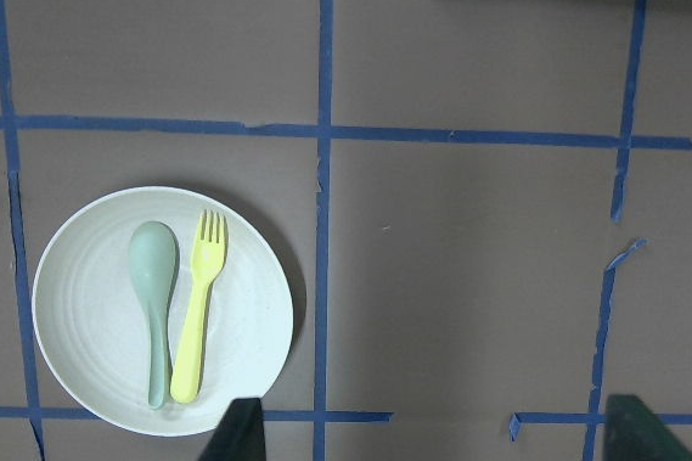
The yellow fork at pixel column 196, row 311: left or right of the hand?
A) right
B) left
B
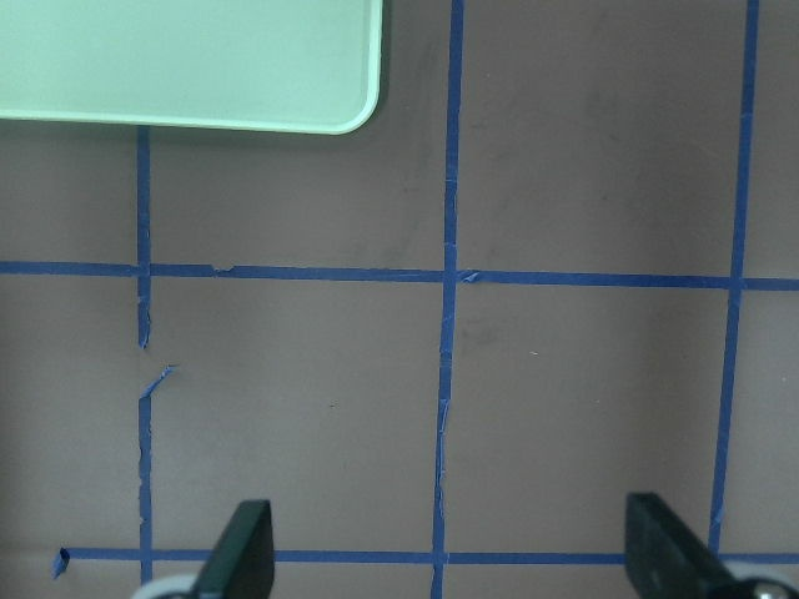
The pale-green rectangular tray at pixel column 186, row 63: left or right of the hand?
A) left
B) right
A
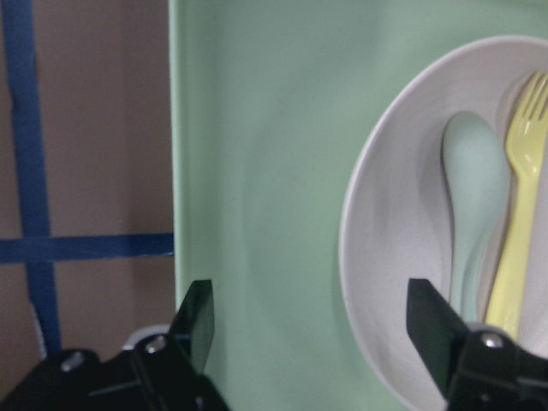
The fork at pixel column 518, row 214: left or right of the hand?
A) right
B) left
A
